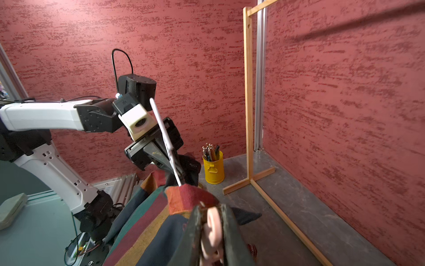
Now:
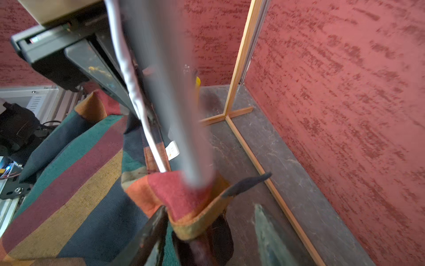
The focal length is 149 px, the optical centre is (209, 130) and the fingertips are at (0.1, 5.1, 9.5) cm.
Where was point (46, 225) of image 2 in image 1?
[122, 260]
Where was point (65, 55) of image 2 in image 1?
[143, 150]
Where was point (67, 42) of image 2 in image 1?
[144, 145]
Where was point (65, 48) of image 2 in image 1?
[143, 147]
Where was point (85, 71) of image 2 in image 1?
[150, 155]
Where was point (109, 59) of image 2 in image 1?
[160, 147]
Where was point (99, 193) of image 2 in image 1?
[151, 236]
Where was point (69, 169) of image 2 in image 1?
[135, 223]
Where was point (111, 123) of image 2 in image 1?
[159, 191]
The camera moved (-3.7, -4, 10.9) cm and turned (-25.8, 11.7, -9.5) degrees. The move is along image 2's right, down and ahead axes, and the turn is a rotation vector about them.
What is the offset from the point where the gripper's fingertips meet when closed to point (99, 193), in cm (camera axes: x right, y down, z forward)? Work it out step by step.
In image 1: (151, 236)
Lens distortion: small, but non-square pixels can throw off triangulation
Estimated depth ≈ 15.9 cm
Right of the camera ≈ -11.8 cm
Down from the camera ≈ 6.3 cm
From the fingertips = (right, down, depth) − fingertips = (-11.8, 6.3, 15.9) − (0.1, 5.1, 9.5) = (-11.9, 1.2, 6.4) cm
If I closed now, would that point be between the fingertips? no
